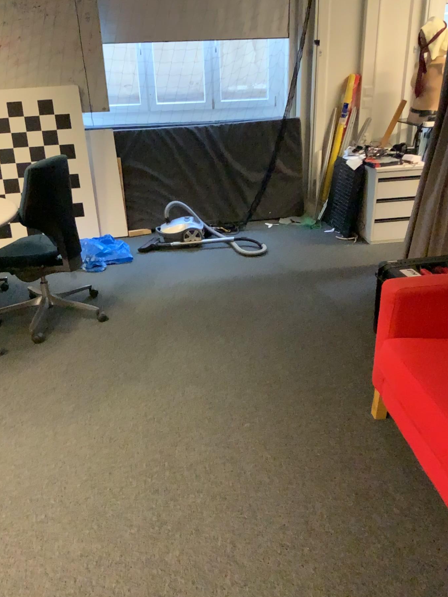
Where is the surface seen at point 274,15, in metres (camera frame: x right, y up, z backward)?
(0.43, 2.42, -4.48)

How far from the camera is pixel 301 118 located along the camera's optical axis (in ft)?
15.5

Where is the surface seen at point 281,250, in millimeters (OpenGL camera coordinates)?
(465, 386, -4230)

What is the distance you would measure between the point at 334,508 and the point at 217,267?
2.33 meters

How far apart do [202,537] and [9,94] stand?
388 centimetres

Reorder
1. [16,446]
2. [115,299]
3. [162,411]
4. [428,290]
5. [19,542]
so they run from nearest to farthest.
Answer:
[19,542], [428,290], [16,446], [162,411], [115,299]

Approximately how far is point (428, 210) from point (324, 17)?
219 cm

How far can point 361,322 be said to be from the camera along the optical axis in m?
3.09

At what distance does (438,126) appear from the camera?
3115mm

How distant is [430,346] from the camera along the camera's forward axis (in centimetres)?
197

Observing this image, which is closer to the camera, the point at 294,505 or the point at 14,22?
the point at 294,505

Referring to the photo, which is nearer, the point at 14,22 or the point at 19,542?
the point at 19,542

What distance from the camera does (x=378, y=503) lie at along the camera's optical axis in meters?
1.86

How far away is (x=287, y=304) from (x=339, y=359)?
691 millimetres

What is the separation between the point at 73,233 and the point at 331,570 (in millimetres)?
2196

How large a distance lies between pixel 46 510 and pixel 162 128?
3.65 m

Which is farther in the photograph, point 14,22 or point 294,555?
point 14,22

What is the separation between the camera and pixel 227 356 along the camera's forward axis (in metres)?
2.78

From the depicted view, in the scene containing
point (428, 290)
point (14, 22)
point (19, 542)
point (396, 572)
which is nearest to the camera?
point (396, 572)

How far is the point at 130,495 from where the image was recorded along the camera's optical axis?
192 cm

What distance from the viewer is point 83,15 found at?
13.5 ft

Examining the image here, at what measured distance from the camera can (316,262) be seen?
13.0 ft

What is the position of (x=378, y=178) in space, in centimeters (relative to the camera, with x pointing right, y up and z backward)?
(121, 94, -413)
